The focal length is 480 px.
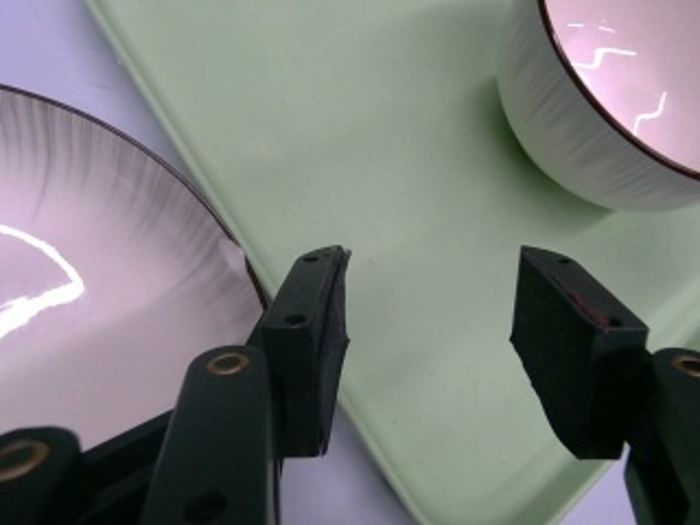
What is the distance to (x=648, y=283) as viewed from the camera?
0.201m

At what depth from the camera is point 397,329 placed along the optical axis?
0.167 metres

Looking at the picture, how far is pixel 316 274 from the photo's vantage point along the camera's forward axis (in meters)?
0.093

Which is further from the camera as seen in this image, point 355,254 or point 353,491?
point 355,254

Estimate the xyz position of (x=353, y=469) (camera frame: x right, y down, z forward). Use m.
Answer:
(0.001, 0.065, 0.150)

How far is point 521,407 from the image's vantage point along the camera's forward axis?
169 millimetres

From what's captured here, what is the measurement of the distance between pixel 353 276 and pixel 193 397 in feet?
0.351

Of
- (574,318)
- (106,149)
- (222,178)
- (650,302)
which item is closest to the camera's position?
(574,318)

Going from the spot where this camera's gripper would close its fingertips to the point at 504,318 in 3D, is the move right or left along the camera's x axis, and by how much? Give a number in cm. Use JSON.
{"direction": "right", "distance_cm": 4.1}

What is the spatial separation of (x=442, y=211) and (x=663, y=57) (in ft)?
0.384

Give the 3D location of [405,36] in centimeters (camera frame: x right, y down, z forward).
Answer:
(2.5, -10.1, 21.0)

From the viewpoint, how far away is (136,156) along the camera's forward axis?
138 mm

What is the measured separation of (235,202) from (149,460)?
0.111 meters

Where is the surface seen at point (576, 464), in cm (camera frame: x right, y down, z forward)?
(8.1, 7.2, 16.3)

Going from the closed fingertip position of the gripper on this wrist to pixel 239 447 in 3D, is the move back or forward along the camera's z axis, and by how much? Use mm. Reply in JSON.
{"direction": "back", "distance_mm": 56}

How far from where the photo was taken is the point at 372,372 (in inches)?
6.32

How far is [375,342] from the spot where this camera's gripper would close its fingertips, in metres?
0.056

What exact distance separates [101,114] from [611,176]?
0.562 ft

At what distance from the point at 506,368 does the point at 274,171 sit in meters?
0.112

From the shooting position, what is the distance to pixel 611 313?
0.073 m

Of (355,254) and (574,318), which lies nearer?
(574,318)

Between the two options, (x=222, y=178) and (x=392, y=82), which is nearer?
(x=222, y=178)

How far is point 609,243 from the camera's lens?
0.203m

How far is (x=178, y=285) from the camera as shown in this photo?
0.147m

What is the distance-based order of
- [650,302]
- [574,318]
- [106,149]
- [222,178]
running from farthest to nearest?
1. [650,302]
2. [222,178]
3. [106,149]
4. [574,318]

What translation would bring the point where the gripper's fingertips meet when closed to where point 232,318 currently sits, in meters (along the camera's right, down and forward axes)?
(-0.052, 0.009, 0.029)

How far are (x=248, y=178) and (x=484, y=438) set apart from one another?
0.405ft
